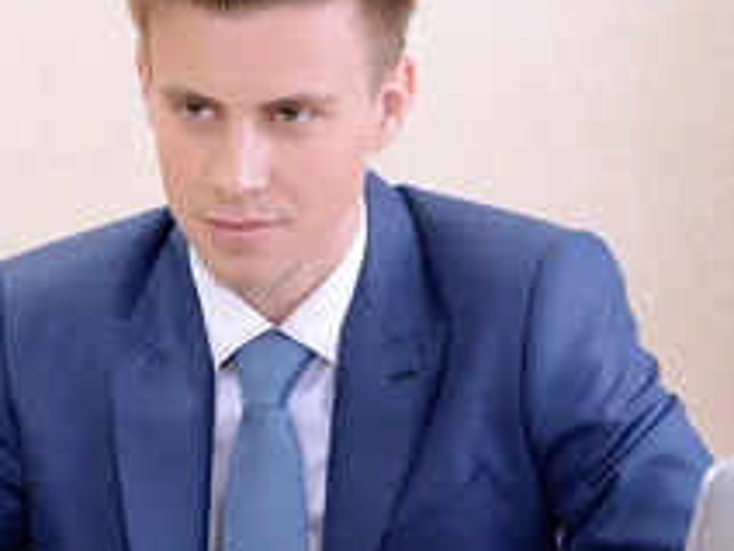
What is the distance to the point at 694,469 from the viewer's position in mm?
2134

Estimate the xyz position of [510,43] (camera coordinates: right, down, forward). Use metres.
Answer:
(0.19, -0.32, 3.48)

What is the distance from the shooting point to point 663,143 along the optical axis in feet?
11.5

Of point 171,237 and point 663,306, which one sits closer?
point 171,237

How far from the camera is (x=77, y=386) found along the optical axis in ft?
7.23

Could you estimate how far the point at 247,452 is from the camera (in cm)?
211

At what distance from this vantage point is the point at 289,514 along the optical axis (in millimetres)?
2106

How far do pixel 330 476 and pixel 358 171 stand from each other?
11.1 inches

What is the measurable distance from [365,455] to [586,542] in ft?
0.65

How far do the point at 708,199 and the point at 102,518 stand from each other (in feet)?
5.07

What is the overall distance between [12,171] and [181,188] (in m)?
1.28

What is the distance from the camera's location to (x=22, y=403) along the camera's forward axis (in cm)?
220

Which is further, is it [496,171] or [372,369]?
[496,171]

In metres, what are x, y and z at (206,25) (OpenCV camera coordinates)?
(-0.14, -0.22, 2.19)

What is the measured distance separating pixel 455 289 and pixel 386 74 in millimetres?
230

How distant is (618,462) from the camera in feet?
7.02

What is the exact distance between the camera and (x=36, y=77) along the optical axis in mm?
3421

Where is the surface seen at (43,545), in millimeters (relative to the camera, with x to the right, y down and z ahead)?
(-285, 238, 2208)

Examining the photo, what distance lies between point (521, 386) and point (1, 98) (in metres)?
1.43

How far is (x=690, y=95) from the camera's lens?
3.50 meters

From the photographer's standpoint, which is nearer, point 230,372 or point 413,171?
point 230,372
